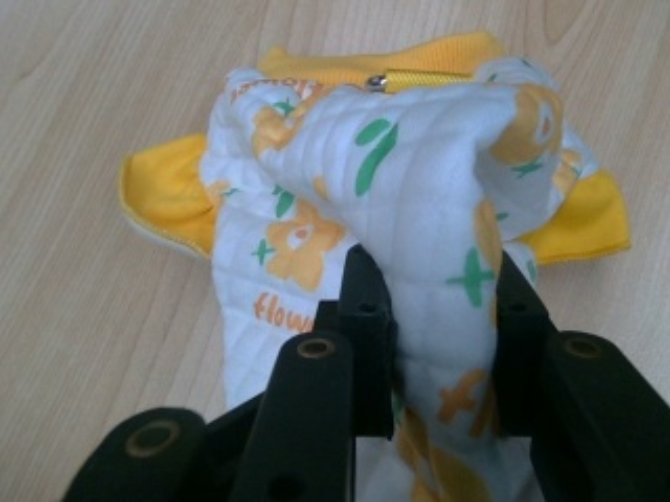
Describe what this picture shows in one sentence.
A black gripper is pinching a white quilted garment with a flower print and yellow trim, which lies on a light wood-grain surface.
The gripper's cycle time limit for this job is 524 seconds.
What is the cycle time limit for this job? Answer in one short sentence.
The cycle time limit is 524 seconds.
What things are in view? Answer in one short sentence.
A flower-print garment, a black gripper and a wood-grain surface are in view.
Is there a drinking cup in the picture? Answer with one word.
No
Compare the depth of the surface at column 595, row 289 and the garment at column 394, row 197. Which is farther?
the surface at column 595, row 289
